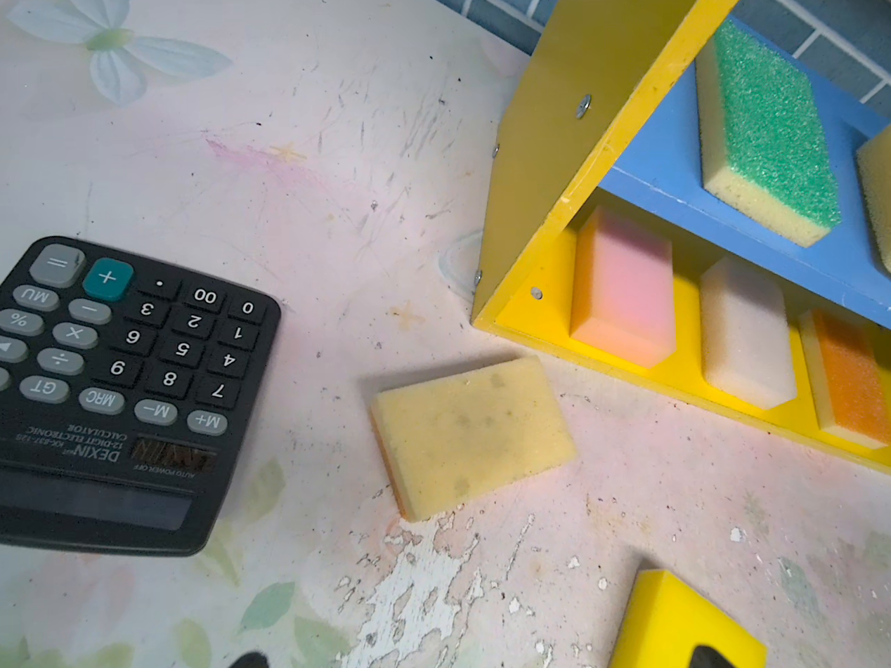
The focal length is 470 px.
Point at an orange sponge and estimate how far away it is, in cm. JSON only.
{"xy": [840, 359], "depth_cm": 43.3}
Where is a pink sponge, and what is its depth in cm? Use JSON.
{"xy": [625, 271], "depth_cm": 34.7}
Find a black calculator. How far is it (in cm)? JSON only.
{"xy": [67, 440], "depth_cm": 20.1}
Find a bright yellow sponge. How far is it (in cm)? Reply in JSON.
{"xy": [672, 622], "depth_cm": 28.2}
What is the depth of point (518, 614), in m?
0.276
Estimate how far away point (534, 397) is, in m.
0.307
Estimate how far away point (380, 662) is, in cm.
24.1
